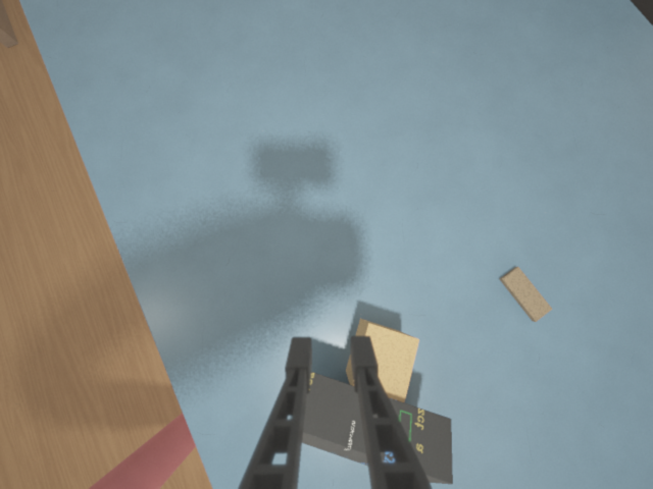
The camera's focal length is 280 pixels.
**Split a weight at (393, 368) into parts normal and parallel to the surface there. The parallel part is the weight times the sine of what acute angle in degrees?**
0 deg

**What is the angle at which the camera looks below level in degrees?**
79 deg

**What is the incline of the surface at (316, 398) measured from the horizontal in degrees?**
29 deg

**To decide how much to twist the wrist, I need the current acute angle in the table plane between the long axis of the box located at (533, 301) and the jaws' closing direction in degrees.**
57 deg

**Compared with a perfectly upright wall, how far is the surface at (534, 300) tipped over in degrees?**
90 deg

